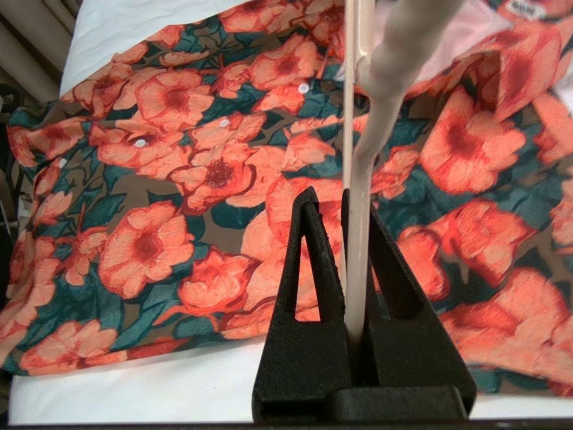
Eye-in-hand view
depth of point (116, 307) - 35.0 centimeters
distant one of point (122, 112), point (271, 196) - point (122, 112)
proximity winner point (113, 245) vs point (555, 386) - point (555, 386)
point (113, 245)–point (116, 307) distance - 7.2 centimeters
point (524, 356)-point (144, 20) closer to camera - point (524, 356)
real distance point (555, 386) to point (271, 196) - 25.6 centimeters
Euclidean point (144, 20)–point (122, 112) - 24.3 centimeters
